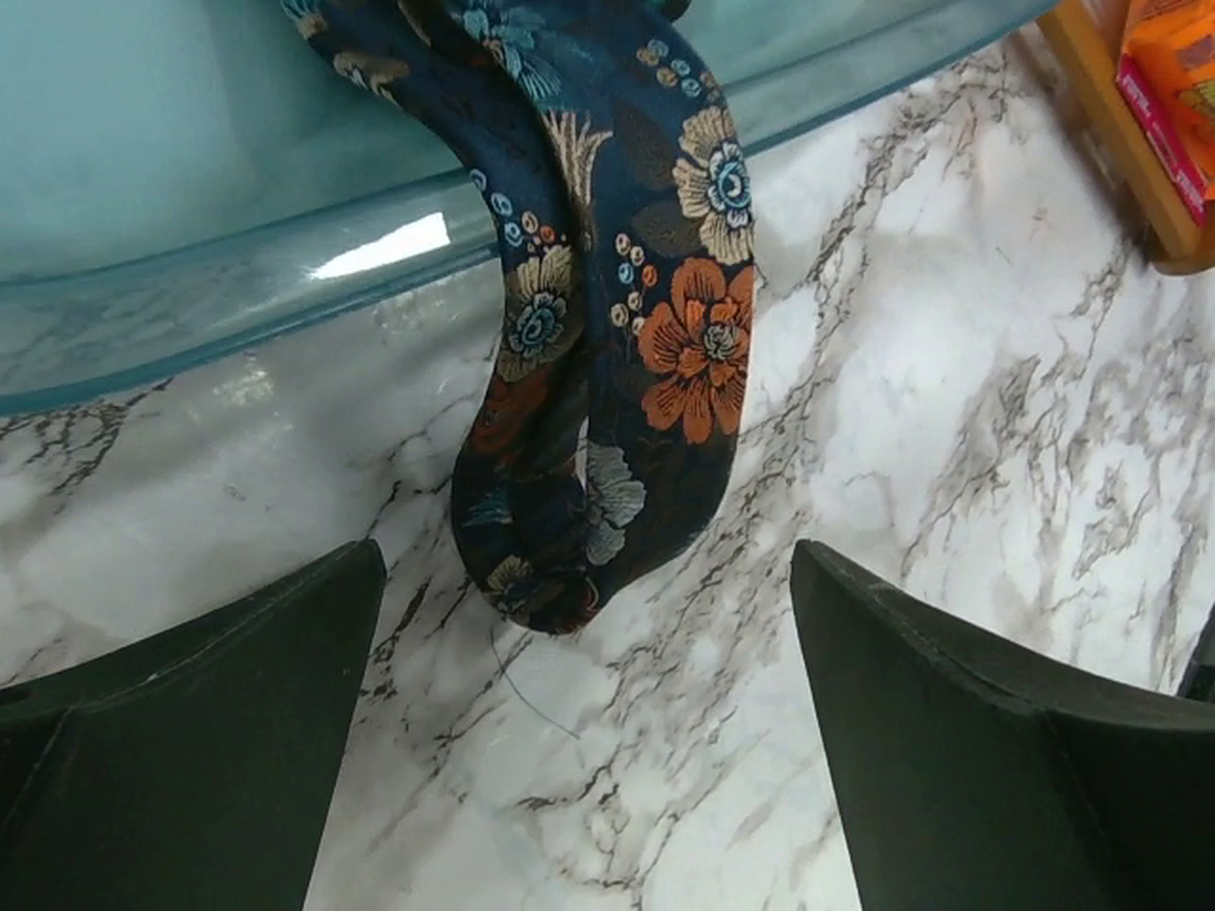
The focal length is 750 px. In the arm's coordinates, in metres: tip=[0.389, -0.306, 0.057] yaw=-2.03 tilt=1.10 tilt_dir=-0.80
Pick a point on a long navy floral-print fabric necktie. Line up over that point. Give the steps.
Long navy floral-print fabric necktie: pixel (589, 124)
Where the gripper would land: (580, 558)
Offset right in the image: about -0.027 m
Offset up in the image: about 0.058 m
Image right, in the arm's axes = (cos(yaw), sin(yaw)) = (cos(-2.03), sin(-2.03)) = (-0.443, -0.896)
Image up, in the arm's axes = (-sin(yaw), cos(yaw)) = (0.896, -0.443)
Move = offset right * image right + offset up * image up = -0.027 * (-0.443, -0.896) + 0.058 * (0.896, -0.443) = (0.064, -0.002) m
New position = tip + move = (0.389, -0.306) + (0.064, -0.002) = (0.453, -0.308) m
Length of the move = sqrt(0.064^2 + (-0.002)^2) = 0.064 m
Lined up to begin with (within 0.02 m)? 0.064 >= 0.02, so no
